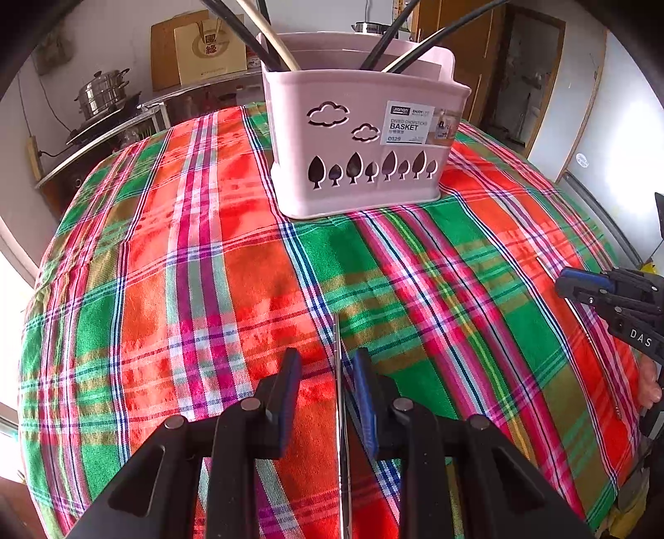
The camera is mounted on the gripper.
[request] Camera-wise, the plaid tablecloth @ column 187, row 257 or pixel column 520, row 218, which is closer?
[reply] plaid tablecloth @ column 187, row 257
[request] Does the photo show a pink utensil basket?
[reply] yep
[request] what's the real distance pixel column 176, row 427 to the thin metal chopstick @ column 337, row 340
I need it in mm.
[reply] 90
